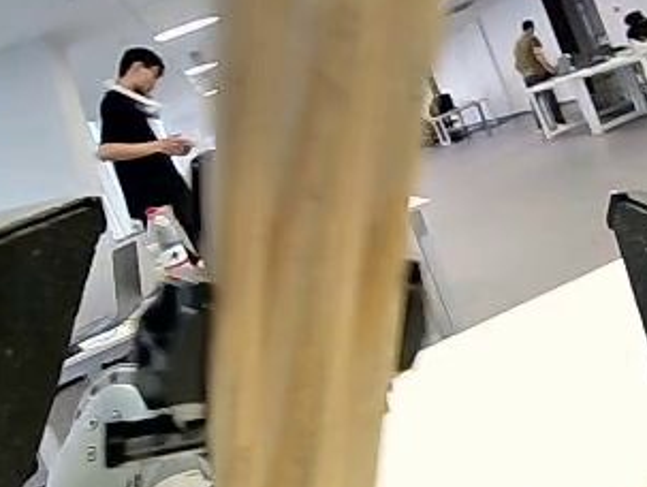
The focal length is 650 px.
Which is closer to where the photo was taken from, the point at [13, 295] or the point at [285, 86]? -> That would be the point at [13, 295].
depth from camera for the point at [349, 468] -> The depth is 15.1 cm.
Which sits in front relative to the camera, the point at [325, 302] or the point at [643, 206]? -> The point at [643, 206] is nearer.
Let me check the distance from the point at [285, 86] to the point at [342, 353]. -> Estimated: 5.6 cm.
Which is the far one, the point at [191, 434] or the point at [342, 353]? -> I think the point at [191, 434].
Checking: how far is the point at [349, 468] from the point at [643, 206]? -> About 9.1 cm, straight-line.
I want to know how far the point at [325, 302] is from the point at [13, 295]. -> Close to 5.9 cm.
